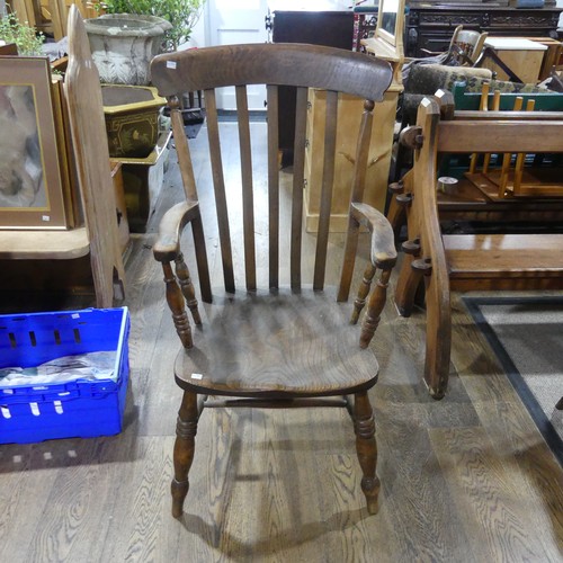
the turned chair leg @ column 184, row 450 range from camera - 7.1 feet
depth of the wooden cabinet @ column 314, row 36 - 13.8 feet
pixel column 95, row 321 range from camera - 8.6 feet
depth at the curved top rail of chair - 7.2 feet
